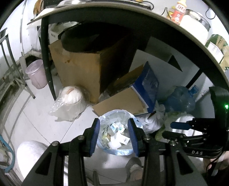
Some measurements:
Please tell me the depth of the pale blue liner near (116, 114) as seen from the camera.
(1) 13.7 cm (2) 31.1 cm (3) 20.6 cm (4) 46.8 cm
4

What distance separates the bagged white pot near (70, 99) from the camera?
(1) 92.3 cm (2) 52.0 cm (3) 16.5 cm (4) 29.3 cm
2

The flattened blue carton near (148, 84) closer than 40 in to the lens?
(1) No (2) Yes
2

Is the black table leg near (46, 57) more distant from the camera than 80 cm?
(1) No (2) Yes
1

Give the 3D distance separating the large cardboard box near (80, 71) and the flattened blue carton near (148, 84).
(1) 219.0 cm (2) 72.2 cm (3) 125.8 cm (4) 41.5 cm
4

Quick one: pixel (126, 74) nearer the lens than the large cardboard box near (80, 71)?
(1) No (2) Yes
1

